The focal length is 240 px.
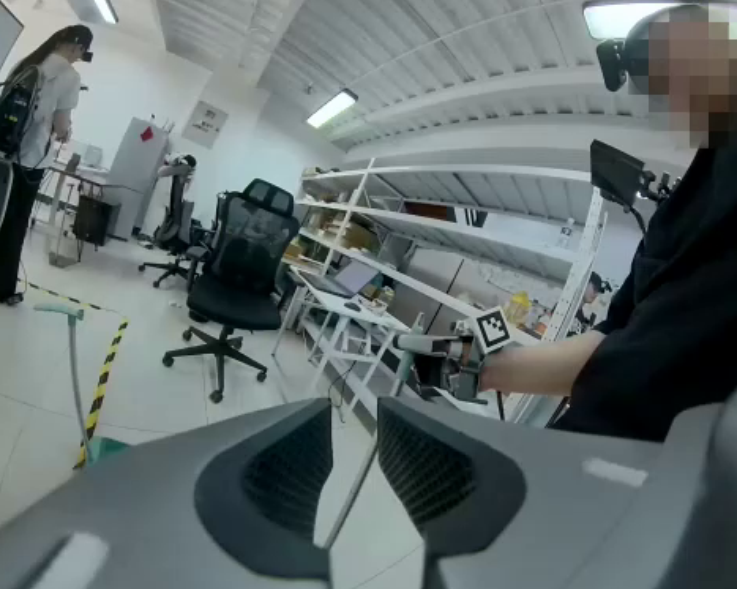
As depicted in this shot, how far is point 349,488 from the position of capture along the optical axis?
1034mm

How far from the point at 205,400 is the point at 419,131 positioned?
143.20 inches

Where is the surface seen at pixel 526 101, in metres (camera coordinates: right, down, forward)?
(1.470, -1.723, 1.580)

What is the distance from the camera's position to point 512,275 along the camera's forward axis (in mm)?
2689

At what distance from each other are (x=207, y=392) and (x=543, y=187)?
235.0cm

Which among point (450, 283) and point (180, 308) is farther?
point (450, 283)

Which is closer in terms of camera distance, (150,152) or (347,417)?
(347,417)

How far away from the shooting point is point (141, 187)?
7.064 feet

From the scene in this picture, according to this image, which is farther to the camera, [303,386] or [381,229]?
[381,229]

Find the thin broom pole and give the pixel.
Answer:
[352,490]

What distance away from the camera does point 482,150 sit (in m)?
2.078

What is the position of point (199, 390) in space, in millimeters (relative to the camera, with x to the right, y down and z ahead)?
(-948, 560, 1116)

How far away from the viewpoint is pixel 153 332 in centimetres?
128.8

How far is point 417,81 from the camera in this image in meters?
1.985

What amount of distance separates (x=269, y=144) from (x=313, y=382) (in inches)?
147.57

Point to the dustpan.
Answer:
[101,444]

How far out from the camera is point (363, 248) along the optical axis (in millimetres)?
2575

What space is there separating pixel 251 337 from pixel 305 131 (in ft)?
11.730

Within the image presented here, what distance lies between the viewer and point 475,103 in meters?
1.764
